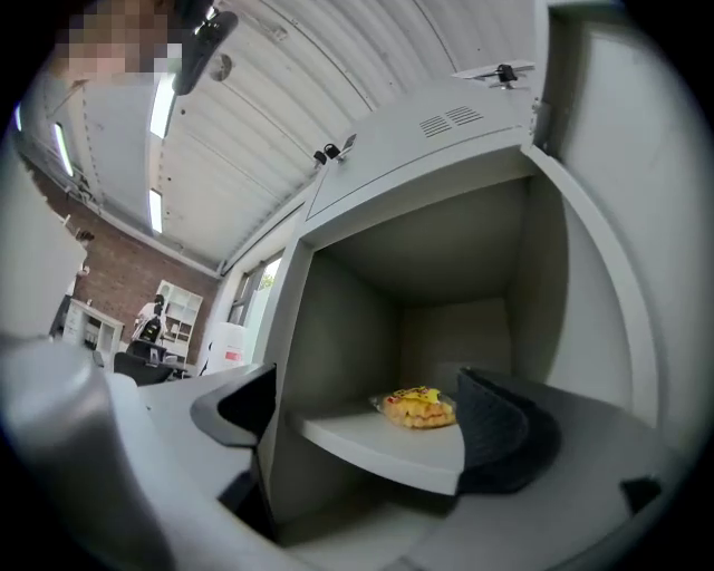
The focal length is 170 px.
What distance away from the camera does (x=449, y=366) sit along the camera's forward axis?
0.375m

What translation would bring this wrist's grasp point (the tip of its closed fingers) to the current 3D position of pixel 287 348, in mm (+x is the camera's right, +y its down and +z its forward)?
(-69, 11, 53)

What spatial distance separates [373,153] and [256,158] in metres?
1.953

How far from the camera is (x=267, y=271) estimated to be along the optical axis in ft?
8.426

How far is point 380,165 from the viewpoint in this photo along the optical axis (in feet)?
0.533

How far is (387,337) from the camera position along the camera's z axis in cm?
39.6

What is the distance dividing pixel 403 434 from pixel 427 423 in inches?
1.27

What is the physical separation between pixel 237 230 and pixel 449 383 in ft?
10.788

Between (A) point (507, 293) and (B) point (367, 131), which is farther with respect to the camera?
(A) point (507, 293)

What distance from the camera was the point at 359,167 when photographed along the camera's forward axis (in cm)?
19.2

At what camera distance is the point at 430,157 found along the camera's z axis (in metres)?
0.119

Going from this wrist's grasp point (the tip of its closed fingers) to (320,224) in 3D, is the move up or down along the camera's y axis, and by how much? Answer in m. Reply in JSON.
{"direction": "up", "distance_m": 0.124}

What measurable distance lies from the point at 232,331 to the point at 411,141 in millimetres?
1461

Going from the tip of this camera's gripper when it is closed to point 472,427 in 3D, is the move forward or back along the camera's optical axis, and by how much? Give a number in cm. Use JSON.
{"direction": "back", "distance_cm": 3.9}

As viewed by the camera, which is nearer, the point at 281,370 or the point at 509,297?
the point at 281,370

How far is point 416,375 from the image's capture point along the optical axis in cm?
41.2

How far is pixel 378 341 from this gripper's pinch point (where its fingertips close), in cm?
26.1

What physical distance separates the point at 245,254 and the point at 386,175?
3188mm

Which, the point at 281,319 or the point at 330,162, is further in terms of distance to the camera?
the point at 330,162

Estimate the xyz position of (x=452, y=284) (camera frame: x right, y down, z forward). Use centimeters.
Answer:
(18.8, -0.4, 32.2)

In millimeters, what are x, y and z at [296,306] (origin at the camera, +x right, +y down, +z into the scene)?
(-71, 21, 179)

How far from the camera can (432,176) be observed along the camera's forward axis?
115 millimetres

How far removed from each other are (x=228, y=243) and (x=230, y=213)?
972 mm

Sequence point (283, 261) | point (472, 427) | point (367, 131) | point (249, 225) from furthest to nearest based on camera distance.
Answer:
1. point (249, 225)
2. point (367, 131)
3. point (283, 261)
4. point (472, 427)

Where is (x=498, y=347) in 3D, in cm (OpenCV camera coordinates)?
(32.5, 14.3, 32.1)

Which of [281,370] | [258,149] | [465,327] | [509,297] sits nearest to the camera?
[281,370]

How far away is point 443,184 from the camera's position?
0.116 m
